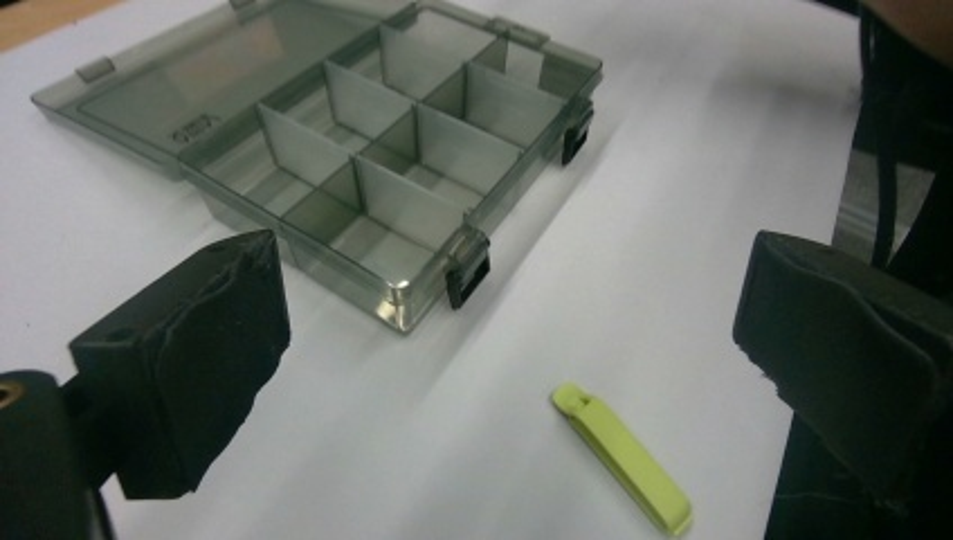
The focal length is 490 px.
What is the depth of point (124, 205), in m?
0.25
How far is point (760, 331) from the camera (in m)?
0.08
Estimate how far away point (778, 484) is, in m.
0.19
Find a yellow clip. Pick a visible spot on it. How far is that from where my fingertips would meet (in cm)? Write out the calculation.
Where the fingertips would meet: pixel (520, 279), depth ~ 11.2 cm
Yellow clip: pixel (650, 487), depth ~ 17.9 cm
Forward = object depth - fingertip depth = 17.9 - 11.2 = 6.7 cm
Right of the fingertips ~ 5.4 cm
Down from the fingertips ~ 7.8 cm
Distance = sqrt(forward**2 + right**2 + down**2) = sqrt(6.7**2 + 5.4**2 + 7.8**2) = 11.6 cm
